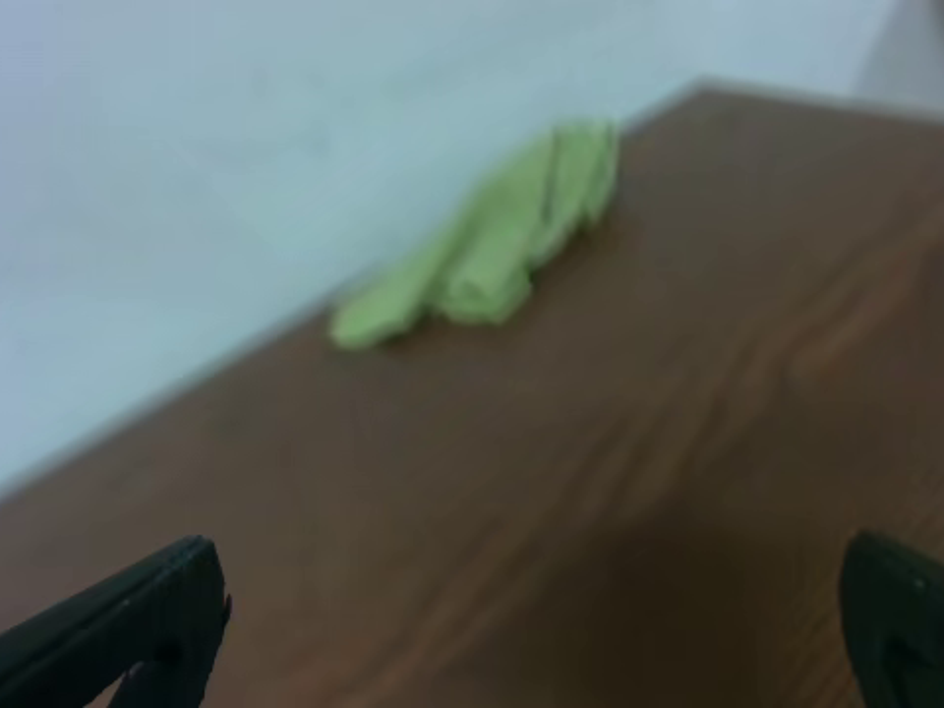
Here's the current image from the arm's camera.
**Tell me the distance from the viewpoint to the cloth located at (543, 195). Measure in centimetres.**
Roughly 47.3 cm

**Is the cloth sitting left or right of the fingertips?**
Right

